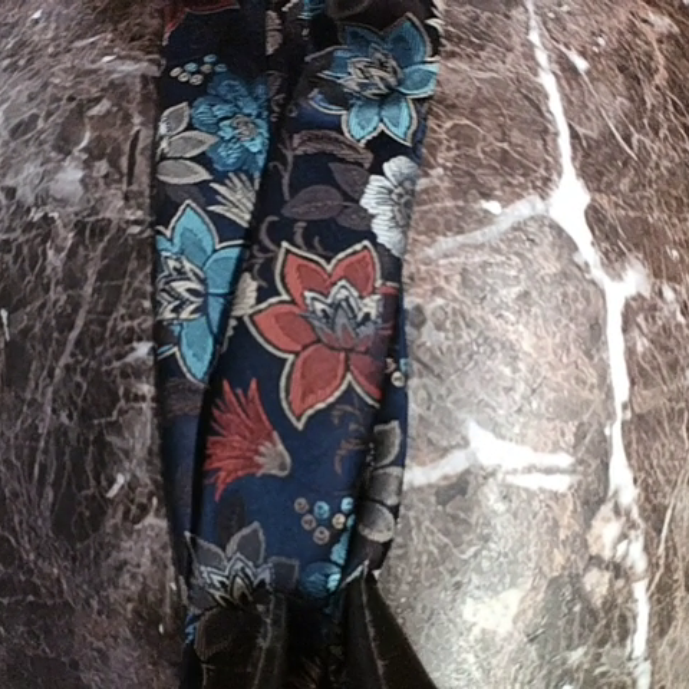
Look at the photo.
To line the gripper up with the navy floral necktie, it needs to move 0.3 cm left.
Along the gripper's pointing direction, the navy floral necktie lies ahead of the fingertips by 3.3 cm.
The tool-frame vertical offset from the gripper line to the navy floral necktie comes out to 4.8 cm up.
